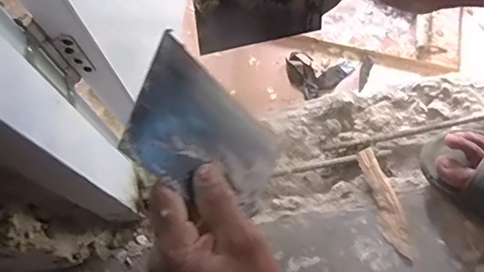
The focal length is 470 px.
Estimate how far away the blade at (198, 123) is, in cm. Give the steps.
Edge pixels: (142, 86), (258, 204)
Actual span ≈ 12.6 cm
Span in pixels = √((258 − 142)² + (204 − 86)²) = 165 px
Depth = focal length × actual span / span in pixels = 470 × 12.6 / 165 = 35.9 cm
